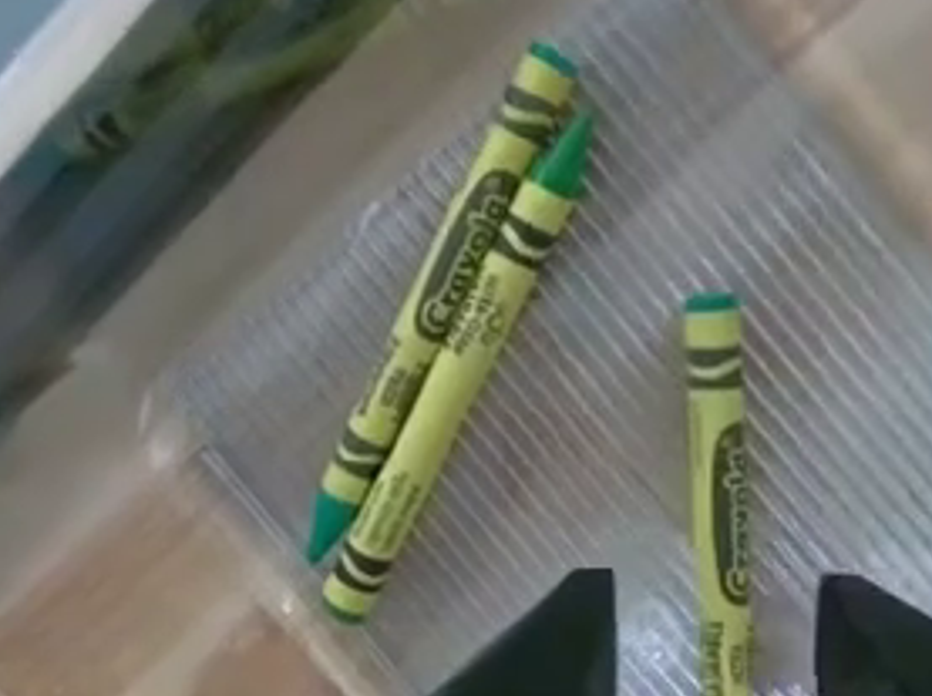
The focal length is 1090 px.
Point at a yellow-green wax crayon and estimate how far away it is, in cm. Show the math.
Position in the image: (540, 85)
Edges: (311, 560), (557, 55)
Size in pixels = sqrt((557 - 311)^2 + (560 - 55)^2) = 562 px
Actual size: about 9.4 cm
Depth = focal length * actual size / size in pixels = 1090 * 9.4 / 562 = 18.2 cm
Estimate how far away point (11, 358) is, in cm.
19.3
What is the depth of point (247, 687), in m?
0.201
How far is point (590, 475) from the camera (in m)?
0.185
